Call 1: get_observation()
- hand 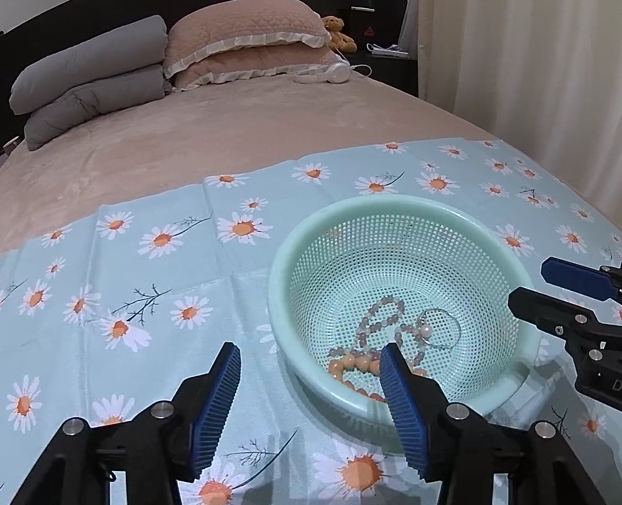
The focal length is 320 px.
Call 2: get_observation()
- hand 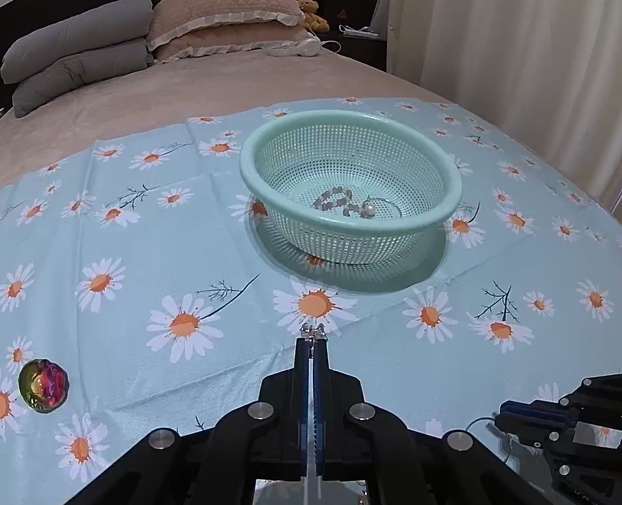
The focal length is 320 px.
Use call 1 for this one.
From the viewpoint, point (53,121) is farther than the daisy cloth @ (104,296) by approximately 490 millimetres.
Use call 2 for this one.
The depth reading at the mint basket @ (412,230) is 220 millimetres.
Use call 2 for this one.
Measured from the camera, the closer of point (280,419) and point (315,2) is point (280,419).
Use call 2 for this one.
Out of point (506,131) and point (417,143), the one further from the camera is point (506,131).
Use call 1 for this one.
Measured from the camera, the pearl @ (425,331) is 266 millimetres away.
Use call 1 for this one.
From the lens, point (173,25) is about 1045 millimetres away.
